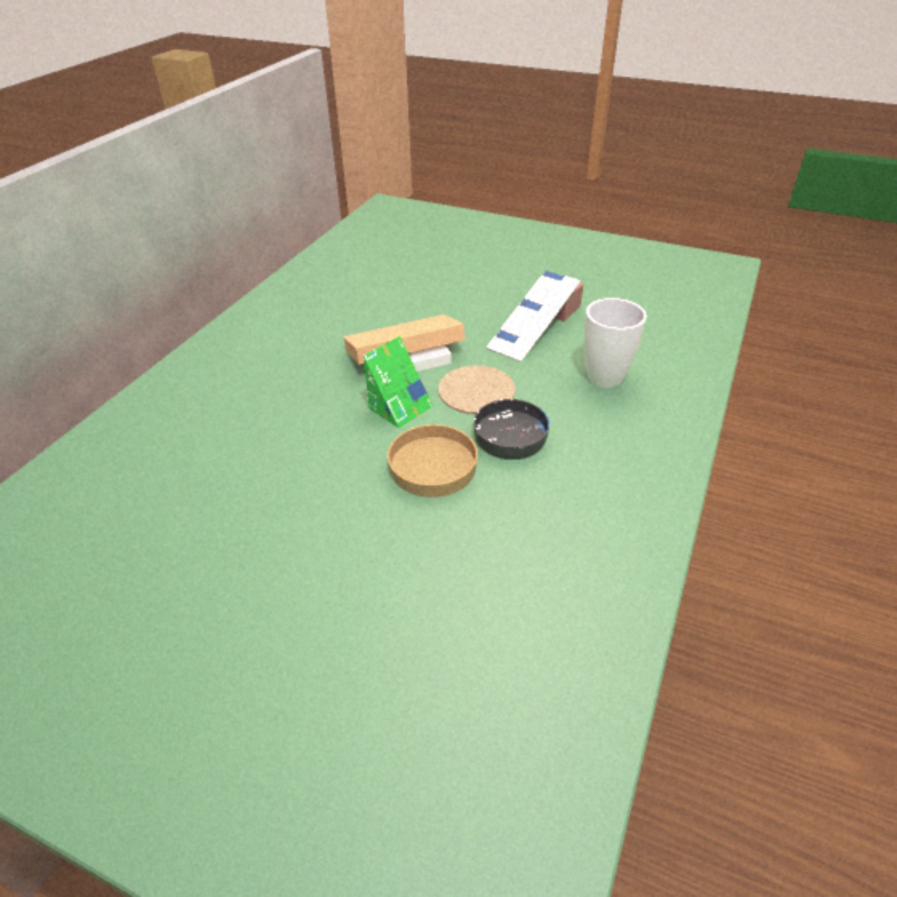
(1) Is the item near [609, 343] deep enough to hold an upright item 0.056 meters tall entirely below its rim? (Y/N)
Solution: Y
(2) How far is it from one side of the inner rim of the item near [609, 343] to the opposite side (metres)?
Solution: 0.065
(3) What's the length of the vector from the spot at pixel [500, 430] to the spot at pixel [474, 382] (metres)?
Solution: 0.099
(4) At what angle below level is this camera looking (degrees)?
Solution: 42
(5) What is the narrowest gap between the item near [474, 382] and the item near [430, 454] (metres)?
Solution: 0.052
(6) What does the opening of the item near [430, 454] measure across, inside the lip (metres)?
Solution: 0.094
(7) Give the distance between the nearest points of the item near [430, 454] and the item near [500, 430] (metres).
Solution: 0.010
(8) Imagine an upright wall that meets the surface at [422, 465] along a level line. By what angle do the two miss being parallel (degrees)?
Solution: 90
